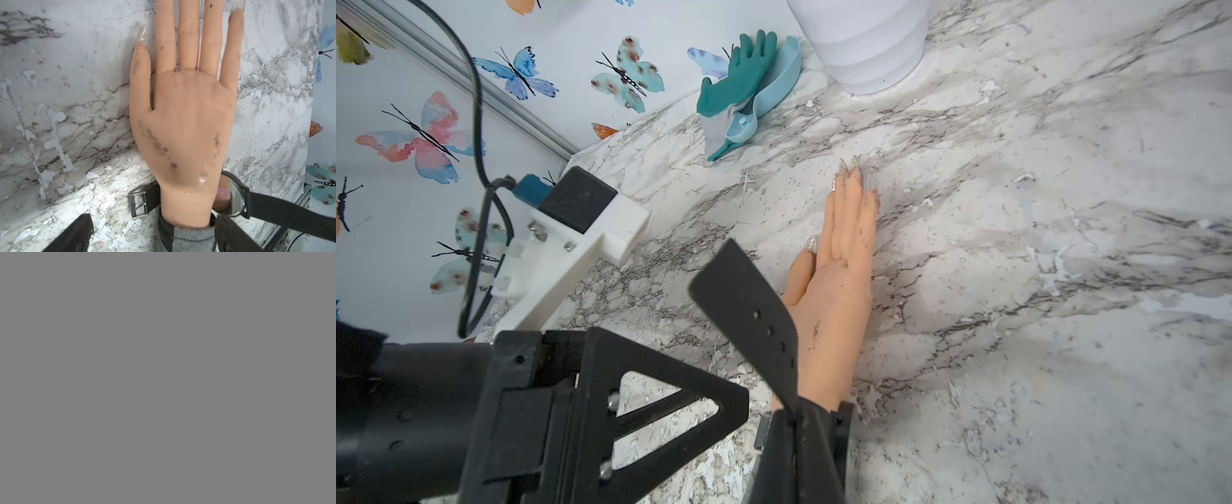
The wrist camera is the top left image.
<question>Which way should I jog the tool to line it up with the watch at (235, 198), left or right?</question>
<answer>right</answer>
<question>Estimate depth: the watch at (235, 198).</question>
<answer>6.4 inches</answer>
